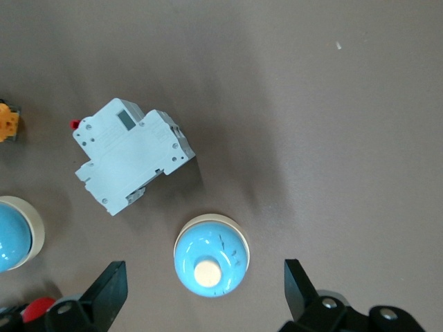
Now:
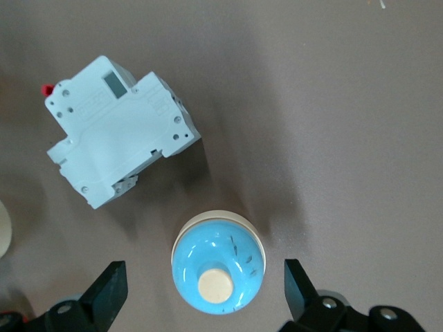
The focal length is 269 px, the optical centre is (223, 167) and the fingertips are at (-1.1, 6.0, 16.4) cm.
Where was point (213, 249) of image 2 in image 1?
[206, 245]
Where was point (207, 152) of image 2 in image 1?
[200, 166]
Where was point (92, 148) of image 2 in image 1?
[110, 169]
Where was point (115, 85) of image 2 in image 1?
[126, 120]
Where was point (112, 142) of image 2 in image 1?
[125, 164]
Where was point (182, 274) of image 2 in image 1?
[182, 264]
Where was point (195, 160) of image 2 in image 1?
[191, 173]
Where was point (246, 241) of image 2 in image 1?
[231, 239]
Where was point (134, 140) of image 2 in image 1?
[142, 162]
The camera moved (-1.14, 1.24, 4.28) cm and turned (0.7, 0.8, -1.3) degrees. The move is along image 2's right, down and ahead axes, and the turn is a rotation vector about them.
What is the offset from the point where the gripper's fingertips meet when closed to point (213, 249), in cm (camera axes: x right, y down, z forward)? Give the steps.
Same point in image 1: (206, 245)
Lens distortion: small
Corrected for the turn = (206, 245) rotated by (-0.7, -0.8, 1.3) degrees = (200, 248)
Parallax in x = 200 - 213 = -13 px
Pixels from centre = 200 - 223 = -23 px
Depth = (focal length * move right - pixels from centre * move ahead) / parallax = (269 * (-1.14) - (-23) * 4.28) / (-13) = (-306.66 - (-98.44)) / (-13) = -208.22 / (-13) = 16.0 cm
Right of the camera = (x - centre x) * depth / focal length = (213 - 223) * 16.0 / 269 = -0.6 cm
Down from the camera = (y - centre y) * depth / focal length = (249 - 167) * 16.0 / 269 = 4.9 cm
Offset = (right, down, depth) - fingertips = (-0.6, 4.9, 16.0) - (-1.1, 6.0, 16.4) = (0.5, -1.1, -0.4) cm
Between the fingers? maybe
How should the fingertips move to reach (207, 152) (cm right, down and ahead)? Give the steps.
Same point in image 1: (200, 166)
Lens distortion: small
Corrected for the turn = (200, 166) rotated by (-0.7, -0.8, 1.3) degrees = (196, 169)
Parallax in y = 169 - 152 = 17 px
Pixels from centre = 169 - 167 = 2 px
Depth = (focal length * move down - pixels from centre * move ahead) / parallax = (269 * 1.24 - 2 * 4.28) / 17 = (333.56 - 8.56) / 17 = 325 / 17 = 19.1 cm
Right of the camera = (x - centre x) * depth / focal length = (207 - 223) * 19.1 / 269 = -1.1 cm
Down from the camera = (y - centre y) * depth / focal length = (152 - 167) * 19.1 / 269 = -1.1 cm
Offset = (right, down, depth) - fingertips = (-1.1, -1.1, 19.1) - (-1.1, 6.0, 16.4) = (0.0, -7.1, 2.7) cm
Between the fingers? no
